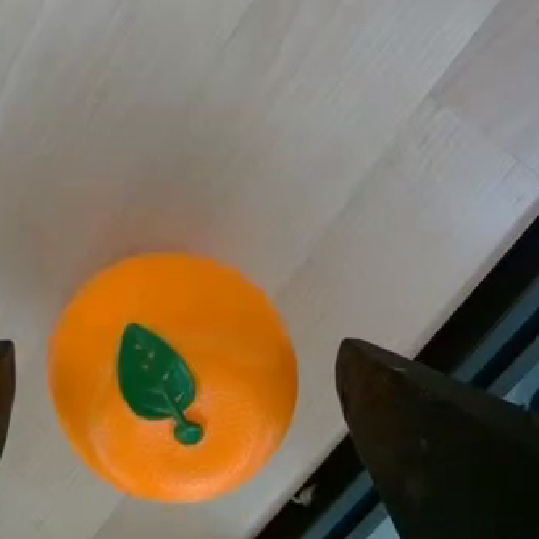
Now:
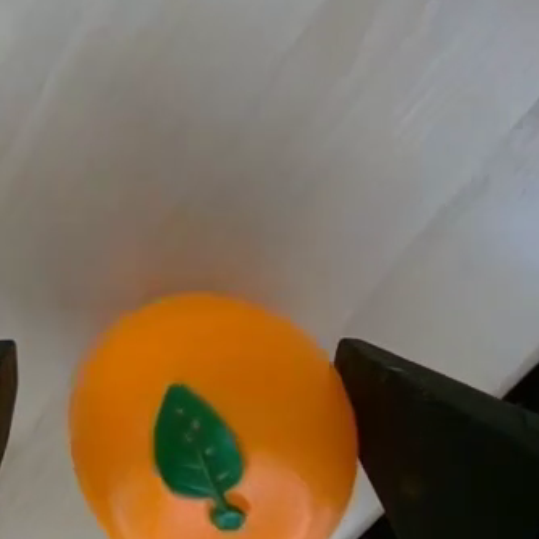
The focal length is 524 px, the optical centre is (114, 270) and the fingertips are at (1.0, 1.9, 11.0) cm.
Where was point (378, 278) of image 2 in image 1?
[311, 240]
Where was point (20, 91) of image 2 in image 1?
out of view
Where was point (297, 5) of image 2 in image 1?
[232, 2]
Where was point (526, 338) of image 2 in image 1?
[437, 295]
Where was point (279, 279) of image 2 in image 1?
[224, 242]
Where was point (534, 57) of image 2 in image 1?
[433, 45]
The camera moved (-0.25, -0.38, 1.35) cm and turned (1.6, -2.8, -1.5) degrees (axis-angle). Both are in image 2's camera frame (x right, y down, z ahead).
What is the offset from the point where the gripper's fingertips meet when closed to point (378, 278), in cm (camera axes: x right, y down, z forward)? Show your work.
Same point in image 1: (311, 240)
Lens distortion: small
Corrected for the turn = (311, 240) rotated by (-1.6, 2.8, 1.5) degrees = (341, 260)
Disparity in x = 341 − 378 = -37 px
Pixels from centre = 341 − 114 = 227 px
Depth = (focal length × move right − pixels from centre × move ahead) ÷ disparity = (524 × (-0.25) − 227 × 1.35) ÷ (-37) = (-131 − 306.45) ÷ (-37) = -437.45 ÷ (-37) = 11.8 cm
Right of the camera = (x − centre x) × depth ÷ focal length = (378 − 114) × 11.8 ÷ 524 = 5.9 cm
Down from the camera = (y − centre y) × depth ÷ focal length = (278 − 270) × 11.8 ÷ 524 = 0.2 cm
Offset = (right, down, depth) − fingertips = (5.9, 0.2, 11.8) − (1.0, 1.9, 11.0) = (4.9, -1.7, 0.8) cm
Would closing now pinch that exact spot? maybe
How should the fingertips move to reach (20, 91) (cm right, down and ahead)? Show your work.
Same point in image 1: out of view, so can't triangulate
Depth ≈ 9.6 cm
Right of the camera = (x − centre x) × depth ÷ focal length = (20 − 114) × 9.6 ÷ 524 = -1.7 cm
Down from the camera = (y − centre y) × depth ÷ focal length = (91 − 270) × 9.6 ÷ 524 = -3.3 cm
Offset = (right, down, depth) − fingertips = (-1.7, -3.3, 9.6) − (1.0, 1.9, 11.0) = (-2.7, -5.2, -1.4) cm
Would closing now pinch that exact spot? no
